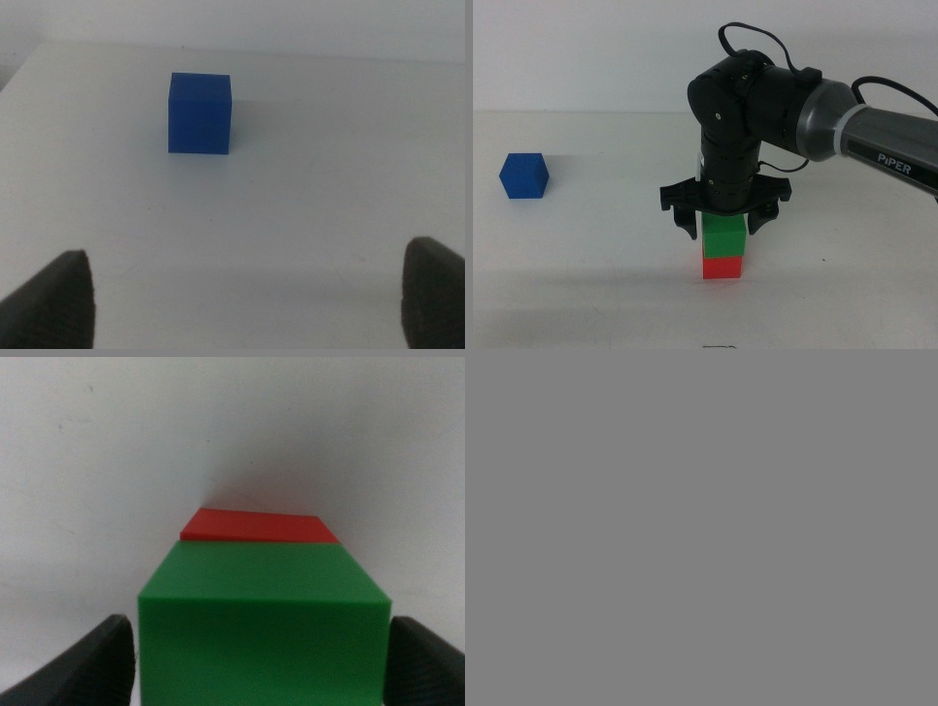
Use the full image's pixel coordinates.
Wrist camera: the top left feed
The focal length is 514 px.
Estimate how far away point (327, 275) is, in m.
0.327
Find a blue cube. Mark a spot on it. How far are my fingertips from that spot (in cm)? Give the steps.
Where the fingertips would meet: pixel (253, 284), depth: about 11.9 cm
Blue cube: pixel (200, 115), depth: about 41.3 cm
Ahead = object depth - fingertip depth = 41.3 - 11.9 = 29.4 cm
Right of the fingertips: about -3.2 cm
Down from the fingertips: about -5.9 cm
Distance = sqrt(ahead^2 + right^2 + down^2) = sqrt(29.4^2 + (-3.2)^2 + (-5.9)^2) = 30.2 cm
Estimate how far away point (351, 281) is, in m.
0.324
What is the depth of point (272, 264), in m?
0.333
